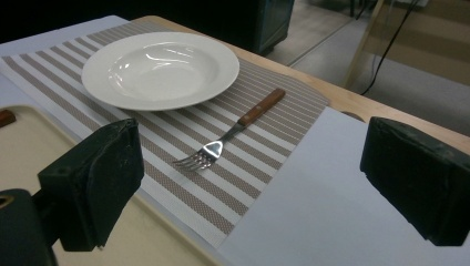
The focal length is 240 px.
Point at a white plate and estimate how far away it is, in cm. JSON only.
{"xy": [161, 67], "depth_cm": 38.7}
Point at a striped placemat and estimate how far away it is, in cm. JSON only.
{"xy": [266, 150], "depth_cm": 28.5}
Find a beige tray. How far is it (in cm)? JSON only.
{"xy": [22, 150], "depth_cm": 25.8}
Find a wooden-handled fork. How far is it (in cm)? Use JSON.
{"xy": [233, 130], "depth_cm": 29.9}
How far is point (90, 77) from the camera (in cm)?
31.1
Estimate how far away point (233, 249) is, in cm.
20.2
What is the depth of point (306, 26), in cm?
249.9
